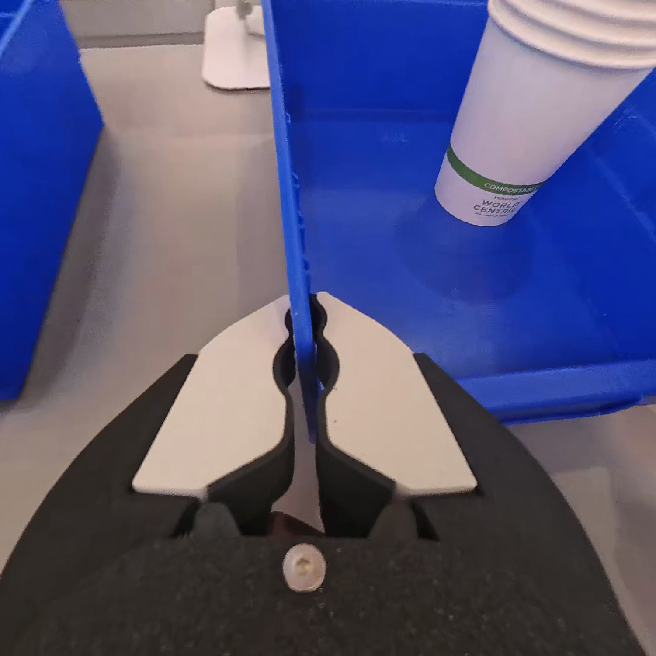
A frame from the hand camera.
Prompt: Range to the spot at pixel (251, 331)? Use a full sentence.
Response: The camera sees the spot at pixel (251, 331) at a depth of 10.2 cm.

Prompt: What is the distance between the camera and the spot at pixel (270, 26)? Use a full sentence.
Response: The range from the camera to the spot at pixel (270, 26) is 16.5 cm.

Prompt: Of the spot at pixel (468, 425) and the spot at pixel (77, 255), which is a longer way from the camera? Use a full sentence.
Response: Of the spot at pixel (468, 425) and the spot at pixel (77, 255), the more distant from the viewpoint is the spot at pixel (77, 255).

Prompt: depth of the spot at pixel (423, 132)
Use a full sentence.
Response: The distance from the camera to the spot at pixel (423, 132) is 29.9 cm.

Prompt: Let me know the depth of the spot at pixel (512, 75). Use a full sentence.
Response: In camera coordinates, the spot at pixel (512, 75) has a depth of 17.5 cm.

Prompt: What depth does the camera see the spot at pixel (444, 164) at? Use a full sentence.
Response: The z-distance from the camera to the spot at pixel (444, 164) is 24.7 cm.

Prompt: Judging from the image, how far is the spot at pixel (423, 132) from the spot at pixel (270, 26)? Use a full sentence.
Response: The real-world distance between the spot at pixel (423, 132) and the spot at pixel (270, 26) is approximately 17.4 cm.

